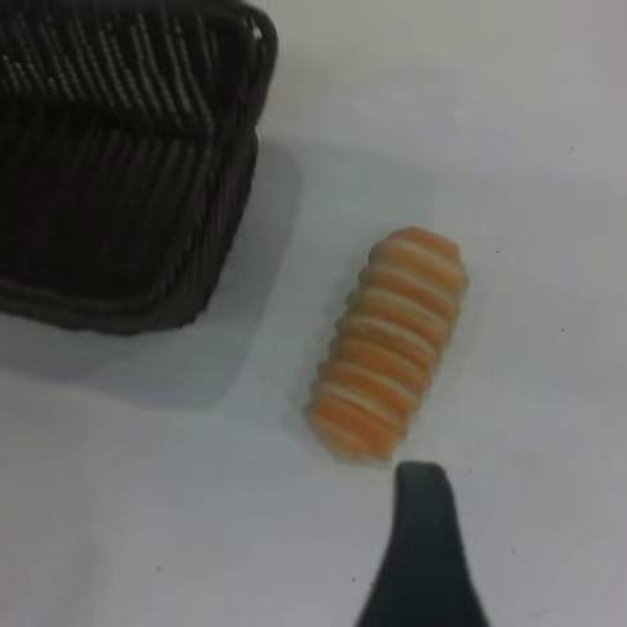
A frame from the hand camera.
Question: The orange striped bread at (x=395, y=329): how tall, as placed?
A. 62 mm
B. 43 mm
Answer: B

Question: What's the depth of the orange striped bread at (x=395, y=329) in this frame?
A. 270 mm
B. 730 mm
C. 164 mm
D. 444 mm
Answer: D

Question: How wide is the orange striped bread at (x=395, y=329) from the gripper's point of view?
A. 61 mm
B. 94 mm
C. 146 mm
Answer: A

